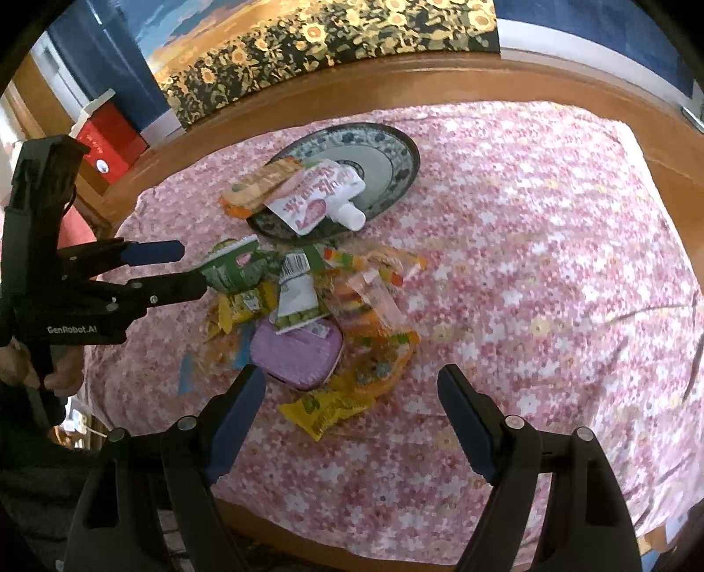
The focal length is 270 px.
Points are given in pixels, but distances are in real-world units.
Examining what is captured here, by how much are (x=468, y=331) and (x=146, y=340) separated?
291mm

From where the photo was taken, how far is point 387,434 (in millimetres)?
125

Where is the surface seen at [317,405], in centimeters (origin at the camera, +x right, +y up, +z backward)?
(-1.8, -5.7, -12.9)

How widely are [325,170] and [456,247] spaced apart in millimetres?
117

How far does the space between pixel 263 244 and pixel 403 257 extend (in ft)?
0.42

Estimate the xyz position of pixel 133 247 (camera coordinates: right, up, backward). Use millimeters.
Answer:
(-179, 39, -165)

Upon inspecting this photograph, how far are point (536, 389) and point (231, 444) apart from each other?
0.475 feet

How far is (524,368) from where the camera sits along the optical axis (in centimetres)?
12.3

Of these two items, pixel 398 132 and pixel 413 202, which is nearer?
pixel 413 202

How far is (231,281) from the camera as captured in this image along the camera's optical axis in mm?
174

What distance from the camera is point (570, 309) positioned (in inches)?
4.99

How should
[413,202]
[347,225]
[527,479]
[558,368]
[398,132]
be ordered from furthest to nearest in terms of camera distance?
[398,132] > [413,202] > [347,225] > [558,368] > [527,479]

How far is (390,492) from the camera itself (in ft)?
0.34

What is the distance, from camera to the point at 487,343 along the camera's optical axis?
138 millimetres

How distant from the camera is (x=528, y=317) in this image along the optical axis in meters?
0.14

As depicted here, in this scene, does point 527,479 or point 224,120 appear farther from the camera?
point 224,120

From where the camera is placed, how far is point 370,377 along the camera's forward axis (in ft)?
0.45

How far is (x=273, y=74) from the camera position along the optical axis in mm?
262

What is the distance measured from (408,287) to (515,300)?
7.0cm

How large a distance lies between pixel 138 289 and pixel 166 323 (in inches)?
5.12

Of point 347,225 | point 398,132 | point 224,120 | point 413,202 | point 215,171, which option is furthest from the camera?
point 215,171

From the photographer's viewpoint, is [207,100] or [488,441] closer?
[488,441]

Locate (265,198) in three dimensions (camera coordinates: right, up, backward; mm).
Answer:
(-81, 89, -229)
